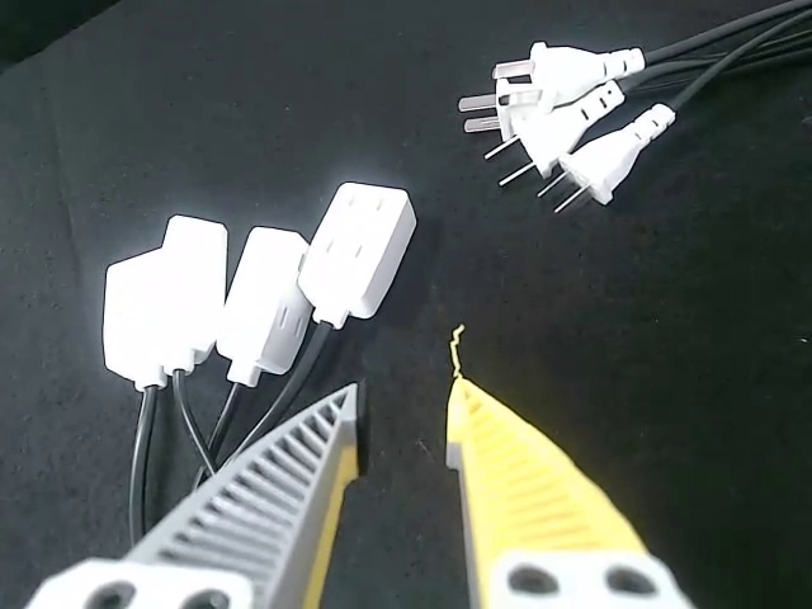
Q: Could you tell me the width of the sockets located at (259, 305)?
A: 3.1 centimetres
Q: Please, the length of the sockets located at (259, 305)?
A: 5.8 centimetres
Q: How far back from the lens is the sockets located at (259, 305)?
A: 20.4 centimetres
